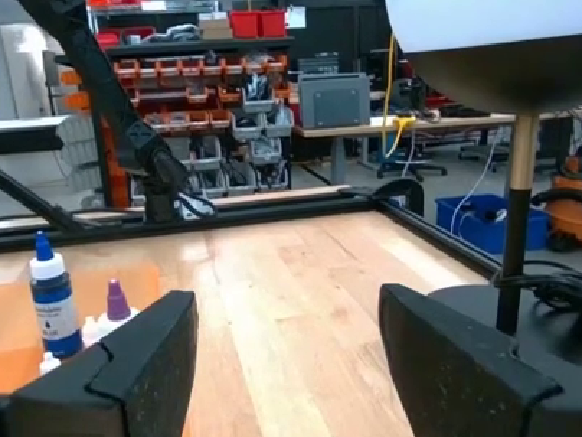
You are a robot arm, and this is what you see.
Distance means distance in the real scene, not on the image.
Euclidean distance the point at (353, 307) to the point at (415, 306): 413 millimeters
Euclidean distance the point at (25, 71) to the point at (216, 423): 4873 millimeters
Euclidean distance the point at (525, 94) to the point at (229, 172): 2160 millimeters
